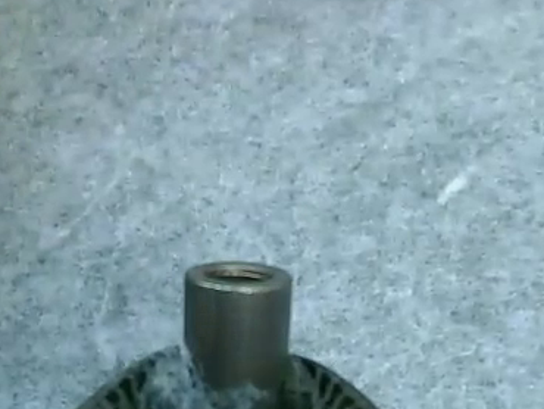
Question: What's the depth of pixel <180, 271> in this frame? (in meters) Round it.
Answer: Roughly 0.18m

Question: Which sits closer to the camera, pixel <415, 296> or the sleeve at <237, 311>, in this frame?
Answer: The sleeve at <237, 311>

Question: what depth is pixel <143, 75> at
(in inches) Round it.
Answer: Roughly 8in

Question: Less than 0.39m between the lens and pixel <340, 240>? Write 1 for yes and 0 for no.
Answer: 1

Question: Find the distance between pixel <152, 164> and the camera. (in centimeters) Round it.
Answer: Roughly 20cm

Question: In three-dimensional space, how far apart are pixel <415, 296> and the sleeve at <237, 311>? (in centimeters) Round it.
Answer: Roughly 8cm

